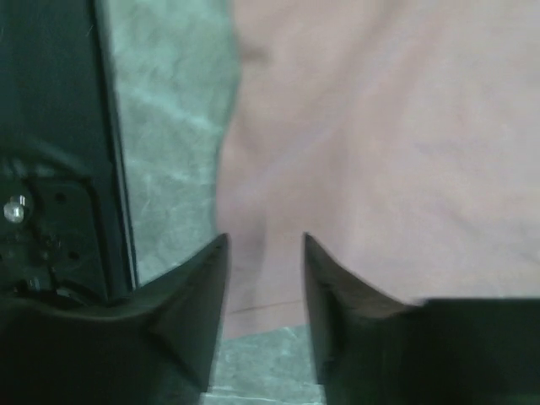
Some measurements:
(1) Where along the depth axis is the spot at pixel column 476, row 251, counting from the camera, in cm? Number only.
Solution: 25.8
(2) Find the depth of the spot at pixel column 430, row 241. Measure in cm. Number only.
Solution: 24.7
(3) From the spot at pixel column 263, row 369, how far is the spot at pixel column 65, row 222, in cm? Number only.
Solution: 20.5
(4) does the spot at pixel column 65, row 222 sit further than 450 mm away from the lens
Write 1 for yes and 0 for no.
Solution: 0
